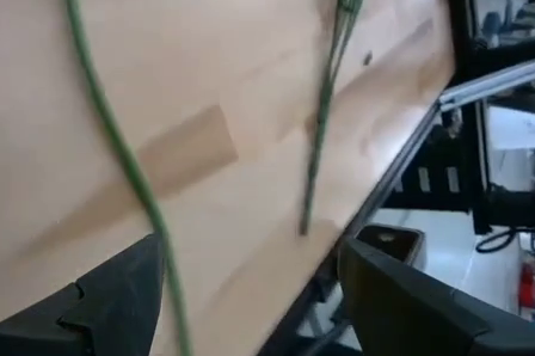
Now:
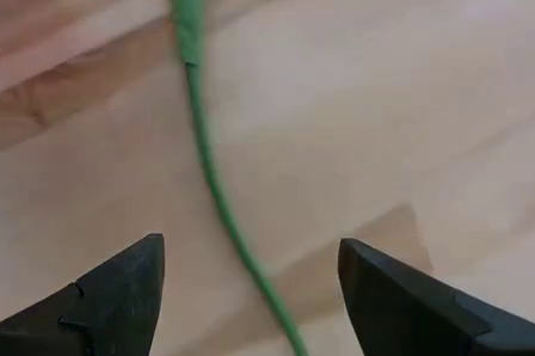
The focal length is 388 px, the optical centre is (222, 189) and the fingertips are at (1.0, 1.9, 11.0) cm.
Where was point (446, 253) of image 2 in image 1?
[244, 144]
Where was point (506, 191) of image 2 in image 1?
[270, 106]
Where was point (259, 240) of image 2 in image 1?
[124, 115]
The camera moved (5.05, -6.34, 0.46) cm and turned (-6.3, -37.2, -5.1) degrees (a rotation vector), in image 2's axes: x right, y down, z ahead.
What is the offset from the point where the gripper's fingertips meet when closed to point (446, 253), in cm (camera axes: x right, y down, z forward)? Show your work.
In image 1: (244, 144)
Lens distortion: small
Corrected for the turn = (244, 144) rotated by (6.3, 37.2, 5.1) degrees = (566, 94)
Parallax in y = 94 - 253 = -159 px
Pixels from centre = 94 - 189 = -95 px
Depth = (focal length * move down - pixels from centre * move ahead) / parallax = (388 * (-6.34) - (-95) * 0.46) / (-159) = (-2459.92 - (-43.7)) / (-159) = -2416.22 / (-159) = 15.2 cm
Right of the camera = (x - centre x) * depth / focal length = (446 - 222) * 15.2 / 388 = 8.8 cm
Down from the camera = (y - centre y) * depth / focal length = (253 - 189) * 15.2 / 388 = 2.5 cm
Offset = (right, down, depth) - fingertips = (8.8, 2.5, 15.2) - (1.0, 1.9, 11.0) = (7.8, 0.6, 4.2) cm
Between the fingers? no
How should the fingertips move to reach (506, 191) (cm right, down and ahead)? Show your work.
In image 1: (270, 106)
Lens distortion: small
Corrected for the turn = (270, 106) rotated by (6.3, 37.2, 5.1) degrees = (625, 36)
Parallax in y = 36 - 191 = -155 px
Pixels from centre = 36 - 189 = -153 px
Depth = (focal length * move down - pixels from centre * move ahead) / parallax = (388 * (-6.34) - (-153) * 0.46) / (-155) = (-2459.92 - (-70.38)) / (-155) = -2389.54 / (-155) = 15.4 cm
Right of the camera = (x - centre x) * depth / focal length = (506 - 222) * 15.4 / 388 = 11.3 cm
Down from the camera = (y - centre y) * depth / focal length = (191 - 189) * 15.4 / 388 = 0.1 cm
Offset = (right, down, depth) - fingertips = (11.3, 0.1, 15.4) - (1.0, 1.9, 11.0) = (10.3, -1.8, 4.4) cm
Between the fingers? no
